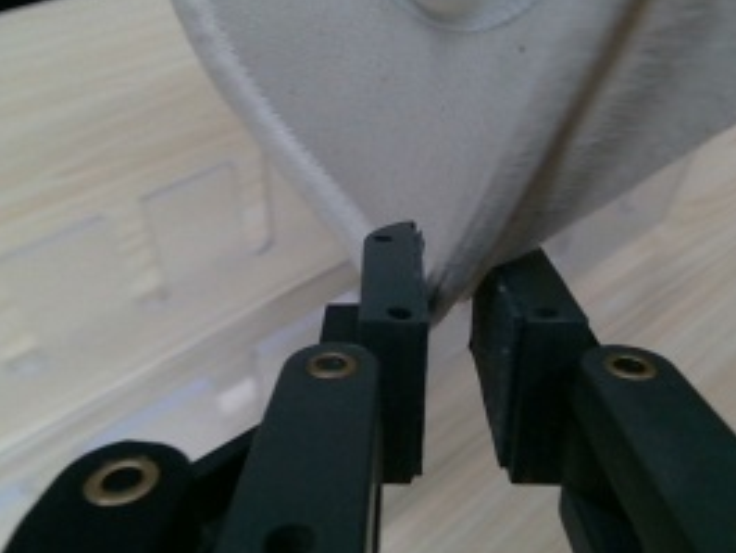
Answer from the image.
distance camera to the spot at (354, 393) (cm): 7.0
the spot at (162, 98) range from camera (cm): 31.3
viewer distance to the spot at (498, 329) (cm): 9.0
the spot at (476, 290) distance from viewpoint (cm): 10.3
the spot at (70, 243) distance from viewpoint (cm): 24.4
farther object (the spot at (537, 432) | the spot at (251, 354)): spot at (251, 354)
